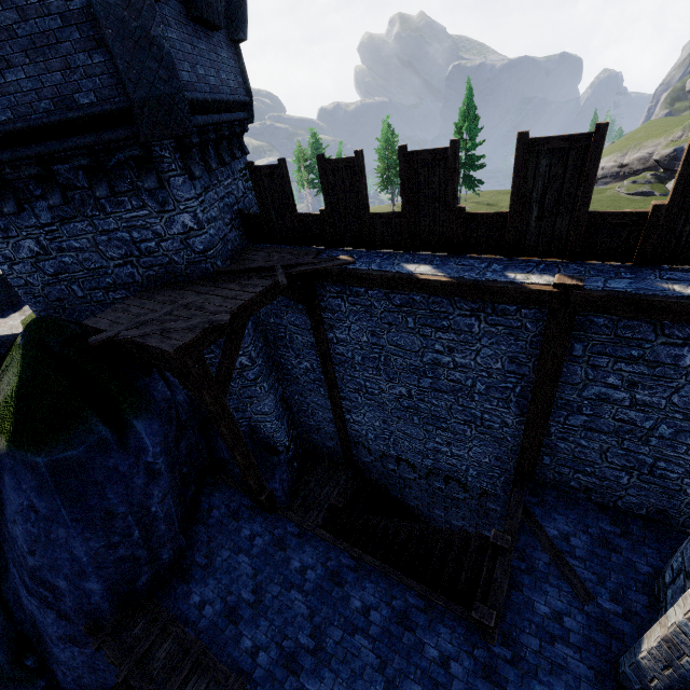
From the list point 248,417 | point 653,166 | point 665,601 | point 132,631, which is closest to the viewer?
point 665,601

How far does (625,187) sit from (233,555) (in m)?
63.1

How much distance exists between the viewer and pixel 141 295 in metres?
7.55

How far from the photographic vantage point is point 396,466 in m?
10.7

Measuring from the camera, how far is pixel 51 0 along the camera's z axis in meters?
4.91

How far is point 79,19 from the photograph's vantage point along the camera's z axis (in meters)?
5.02

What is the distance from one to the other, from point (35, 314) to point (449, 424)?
10550mm

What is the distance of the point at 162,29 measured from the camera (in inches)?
213

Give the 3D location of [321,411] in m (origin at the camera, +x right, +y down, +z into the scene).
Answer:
(-0.75, 2.15, 11.18)

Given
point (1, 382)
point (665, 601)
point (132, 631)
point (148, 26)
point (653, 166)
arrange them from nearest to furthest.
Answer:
1. point (148, 26)
2. point (665, 601)
3. point (132, 631)
4. point (1, 382)
5. point (653, 166)

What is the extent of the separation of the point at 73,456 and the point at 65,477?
0.43 metres

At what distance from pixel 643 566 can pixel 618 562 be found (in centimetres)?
39

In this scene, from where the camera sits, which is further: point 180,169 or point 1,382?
point 1,382

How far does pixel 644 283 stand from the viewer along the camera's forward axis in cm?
509

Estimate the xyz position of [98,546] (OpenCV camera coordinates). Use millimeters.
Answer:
(-4878, 3982, 6832)

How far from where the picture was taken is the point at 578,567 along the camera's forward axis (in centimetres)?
656

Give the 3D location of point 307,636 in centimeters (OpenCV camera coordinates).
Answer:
(-68, 535, 633)

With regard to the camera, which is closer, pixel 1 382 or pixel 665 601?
pixel 665 601

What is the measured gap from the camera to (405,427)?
9414 millimetres

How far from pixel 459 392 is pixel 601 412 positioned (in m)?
2.55

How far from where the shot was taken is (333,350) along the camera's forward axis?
916cm

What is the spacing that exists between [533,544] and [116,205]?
10859 millimetres
